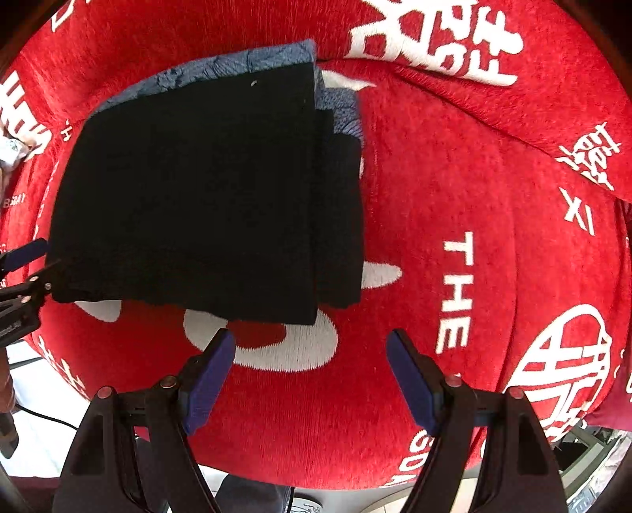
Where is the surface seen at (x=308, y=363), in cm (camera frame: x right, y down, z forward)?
(-0.1, 7.0, 17.6)

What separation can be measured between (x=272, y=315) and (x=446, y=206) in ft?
0.56

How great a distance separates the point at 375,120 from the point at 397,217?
0.10 meters

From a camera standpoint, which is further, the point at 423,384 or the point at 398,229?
the point at 398,229

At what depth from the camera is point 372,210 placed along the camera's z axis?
0.598 feet

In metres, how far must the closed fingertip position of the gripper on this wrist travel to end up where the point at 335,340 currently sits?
0.05

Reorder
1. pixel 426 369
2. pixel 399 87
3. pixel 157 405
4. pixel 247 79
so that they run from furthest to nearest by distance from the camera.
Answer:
pixel 399 87, pixel 247 79, pixel 426 369, pixel 157 405

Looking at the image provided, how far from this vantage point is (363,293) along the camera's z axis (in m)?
0.18

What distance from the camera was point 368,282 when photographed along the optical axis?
17.8cm

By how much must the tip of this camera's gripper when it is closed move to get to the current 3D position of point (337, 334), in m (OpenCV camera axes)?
(0.019, 0.011, 0.047)

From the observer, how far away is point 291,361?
0.18 m

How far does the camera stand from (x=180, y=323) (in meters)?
0.18

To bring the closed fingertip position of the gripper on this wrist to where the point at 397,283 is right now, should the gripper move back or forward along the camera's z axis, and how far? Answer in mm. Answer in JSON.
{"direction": "forward", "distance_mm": 49}

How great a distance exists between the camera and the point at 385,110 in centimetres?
19.0

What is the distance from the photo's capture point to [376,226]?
0.595 feet

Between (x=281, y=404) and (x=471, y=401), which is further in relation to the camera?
(x=281, y=404)

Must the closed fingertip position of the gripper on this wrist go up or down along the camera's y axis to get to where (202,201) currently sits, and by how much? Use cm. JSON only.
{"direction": "up", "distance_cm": 8.3}

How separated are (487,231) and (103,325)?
407 mm

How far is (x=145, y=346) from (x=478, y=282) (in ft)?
1.03

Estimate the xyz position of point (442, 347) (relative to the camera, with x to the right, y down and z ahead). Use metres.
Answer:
(0.111, 0.064, 0.175)

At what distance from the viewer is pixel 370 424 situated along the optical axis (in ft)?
0.57

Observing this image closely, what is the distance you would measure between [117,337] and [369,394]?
25.0 centimetres

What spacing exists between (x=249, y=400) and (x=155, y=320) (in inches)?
4.29

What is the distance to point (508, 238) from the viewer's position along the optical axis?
193 mm

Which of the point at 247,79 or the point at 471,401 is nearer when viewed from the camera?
the point at 471,401

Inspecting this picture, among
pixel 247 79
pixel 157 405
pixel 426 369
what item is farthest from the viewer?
pixel 247 79

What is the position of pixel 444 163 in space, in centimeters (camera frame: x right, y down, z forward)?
(12.8, -10.1, 18.9)
